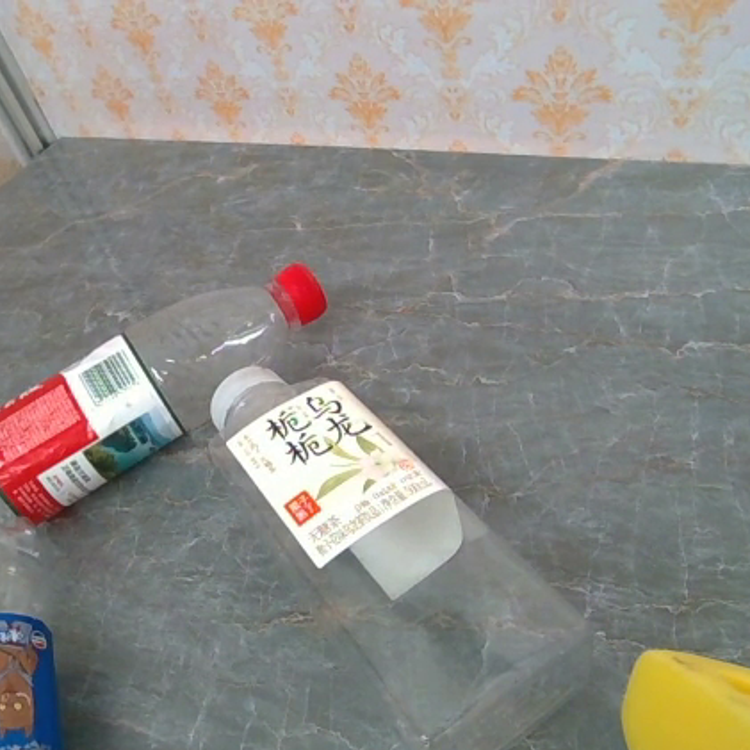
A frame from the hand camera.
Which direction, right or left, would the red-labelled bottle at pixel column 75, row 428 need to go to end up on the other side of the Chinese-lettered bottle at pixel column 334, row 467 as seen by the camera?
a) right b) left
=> a
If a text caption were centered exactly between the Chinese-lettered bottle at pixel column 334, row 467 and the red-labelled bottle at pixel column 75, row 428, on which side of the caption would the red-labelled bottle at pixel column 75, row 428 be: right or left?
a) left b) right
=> a
